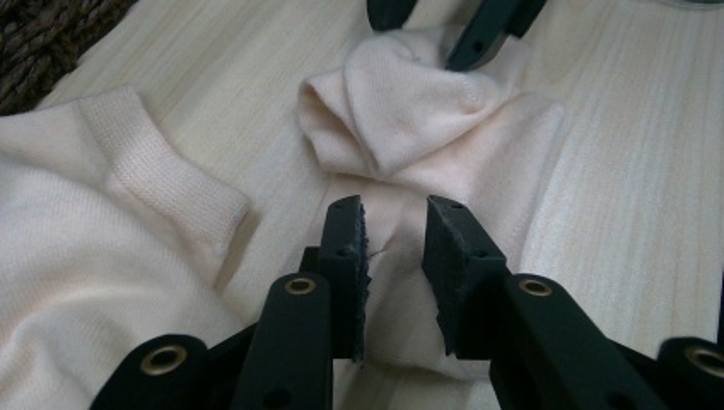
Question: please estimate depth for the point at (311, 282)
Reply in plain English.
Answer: The distance between the lens and the point at (311, 282) is 69 millimeters.

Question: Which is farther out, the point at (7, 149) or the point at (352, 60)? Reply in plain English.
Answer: Between the point at (7, 149) and the point at (352, 60), the more distant from the lens is the point at (7, 149).

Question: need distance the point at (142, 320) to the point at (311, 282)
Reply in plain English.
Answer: A string stretched from the point at (142, 320) to the point at (311, 282) would measure 54 millimeters.

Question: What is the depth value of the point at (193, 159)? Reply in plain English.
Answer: Seen from the camera, the point at (193, 159) lies at a depth of 126 millimeters.

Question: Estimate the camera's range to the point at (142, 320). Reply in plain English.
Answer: The photo places the point at (142, 320) at a depth of 93 millimeters.

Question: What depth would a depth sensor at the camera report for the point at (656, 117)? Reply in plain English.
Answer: The point at (656, 117) appears at a camera distance of 138 millimeters.

